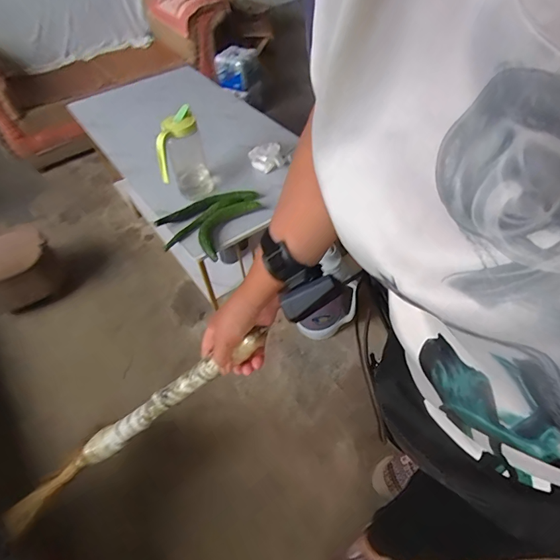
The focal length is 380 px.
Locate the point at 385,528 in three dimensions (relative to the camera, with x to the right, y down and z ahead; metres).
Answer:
(0.267, 0.628, 0.968)

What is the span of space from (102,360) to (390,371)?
4.222 feet

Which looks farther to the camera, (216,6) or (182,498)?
(216,6)

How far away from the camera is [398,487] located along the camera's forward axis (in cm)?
103.4

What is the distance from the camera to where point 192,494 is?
107.6cm

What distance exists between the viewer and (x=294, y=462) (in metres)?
1.161

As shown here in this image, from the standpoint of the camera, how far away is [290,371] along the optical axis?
4.246ft

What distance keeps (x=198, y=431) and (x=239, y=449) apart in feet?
0.449

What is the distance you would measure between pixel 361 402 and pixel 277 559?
1.631 ft

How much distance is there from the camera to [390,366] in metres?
0.442

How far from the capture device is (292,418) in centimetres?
122.9

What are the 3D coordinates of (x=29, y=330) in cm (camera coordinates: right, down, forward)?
(-101.4, 20.5, 154.9)

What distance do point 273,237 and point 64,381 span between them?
1312 mm

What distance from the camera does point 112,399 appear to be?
1.371m

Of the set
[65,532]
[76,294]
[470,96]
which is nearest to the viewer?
[470,96]

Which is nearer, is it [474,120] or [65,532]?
[474,120]

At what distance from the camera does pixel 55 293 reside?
157.4 centimetres

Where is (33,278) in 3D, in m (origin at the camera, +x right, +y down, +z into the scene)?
(-0.970, -0.007, 1.507)

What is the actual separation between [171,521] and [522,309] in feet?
3.782

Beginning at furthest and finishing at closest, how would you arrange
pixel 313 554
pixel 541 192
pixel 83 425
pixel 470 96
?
pixel 83 425 → pixel 313 554 → pixel 470 96 → pixel 541 192

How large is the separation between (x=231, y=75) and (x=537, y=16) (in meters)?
2.574

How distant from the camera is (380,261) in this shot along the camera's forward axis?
0.212 m

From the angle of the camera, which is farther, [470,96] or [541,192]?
[470,96]
